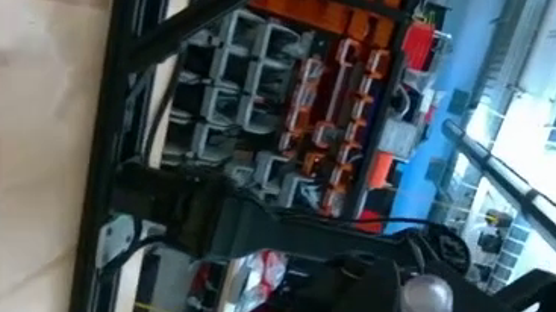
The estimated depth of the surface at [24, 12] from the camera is 14 inches.
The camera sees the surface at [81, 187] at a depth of 20 inches.
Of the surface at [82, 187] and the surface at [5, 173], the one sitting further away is the surface at [82, 187].
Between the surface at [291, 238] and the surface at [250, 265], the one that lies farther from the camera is the surface at [250, 265].
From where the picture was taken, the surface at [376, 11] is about 91 inches away.
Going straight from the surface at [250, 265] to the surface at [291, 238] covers 77 inches.
